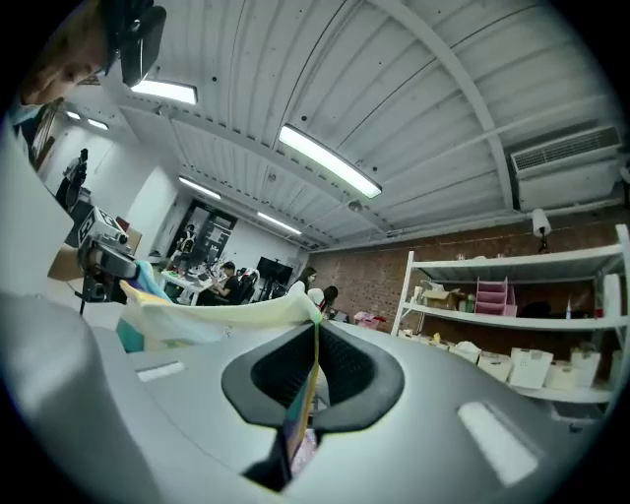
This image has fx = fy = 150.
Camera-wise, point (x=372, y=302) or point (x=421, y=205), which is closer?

Point (x=421, y=205).

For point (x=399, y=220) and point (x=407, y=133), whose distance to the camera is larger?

Point (x=399, y=220).

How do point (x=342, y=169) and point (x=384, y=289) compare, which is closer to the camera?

Point (x=342, y=169).

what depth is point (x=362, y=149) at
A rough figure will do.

About 1.4m.

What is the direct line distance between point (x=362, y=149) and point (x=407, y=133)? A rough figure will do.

About 0.5m.

